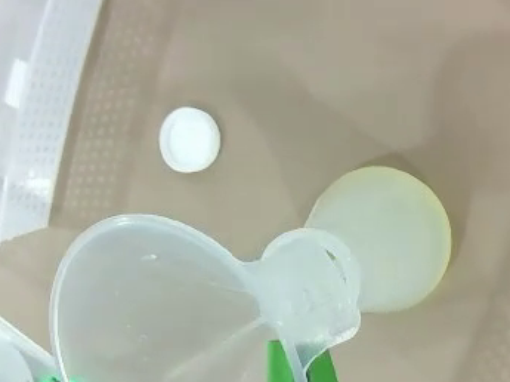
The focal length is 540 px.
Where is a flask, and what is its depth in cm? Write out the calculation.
Location: (382, 240)
Endpoints: (346, 173), (428, 296)
Apparent size = sqrt((428 - 346)^2 + (296 - 173)^2) = 148 px
Real size: about 10.7 cm
Depth = focal length * real size / apparent size = 540 * 10.7 / 148 = 39.0 cm
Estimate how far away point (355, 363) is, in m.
0.411
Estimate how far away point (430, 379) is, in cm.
38.9
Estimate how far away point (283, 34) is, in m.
0.399
